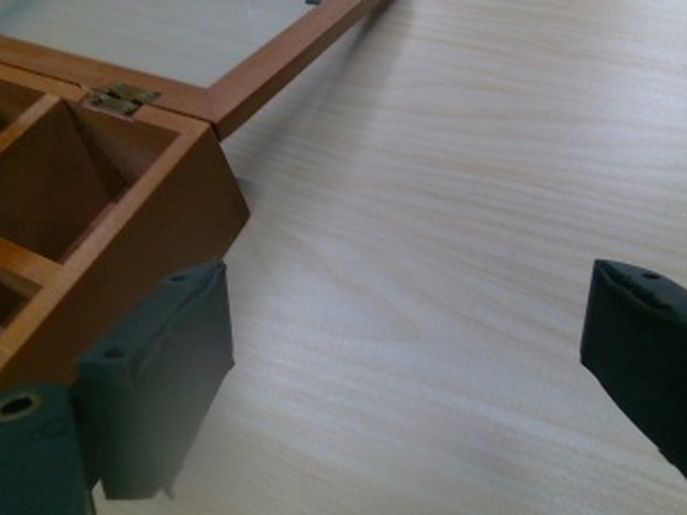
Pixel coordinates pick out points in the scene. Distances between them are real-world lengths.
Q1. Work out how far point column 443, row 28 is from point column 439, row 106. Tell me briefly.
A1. Estimated: 64 millimeters.

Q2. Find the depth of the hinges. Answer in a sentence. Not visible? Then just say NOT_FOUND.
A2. The camera is 175 millimeters from the hinges.

